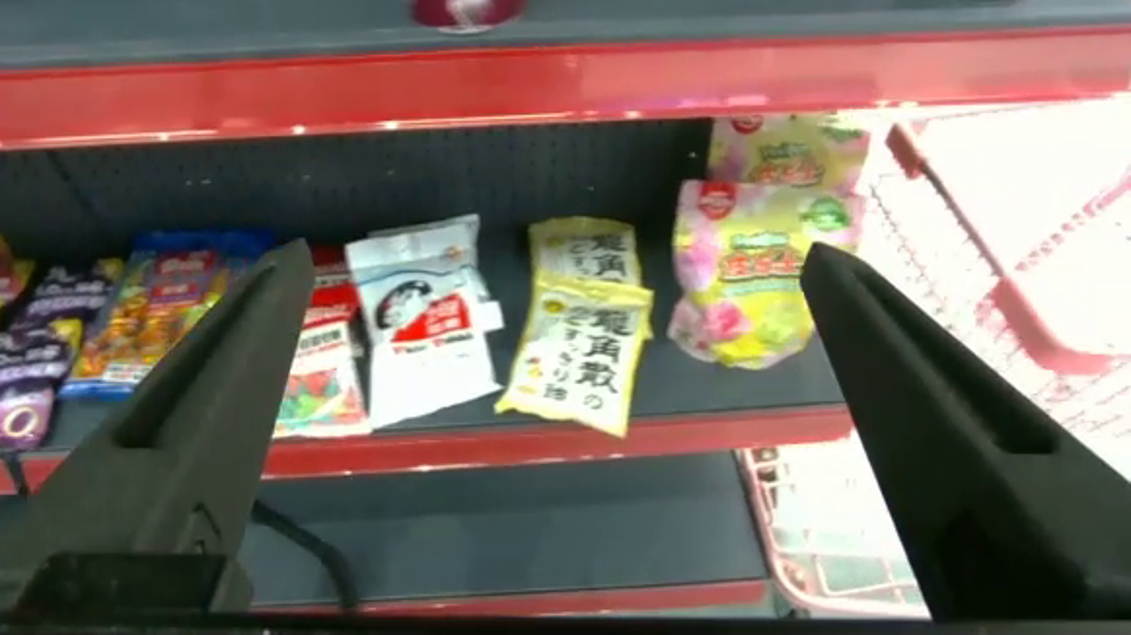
grip width for the white packet @ <433, 373> (centimetres) = 11.6
depth at the white packet @ <433, 373> (centimetres) = 66.9
3D dist the white packet @ <433, 373> to the yellow packet @ <575, 369> (centimetres) = 14.7
the yellow packet @ <575, 369> est. width (centimetres) = 12.5
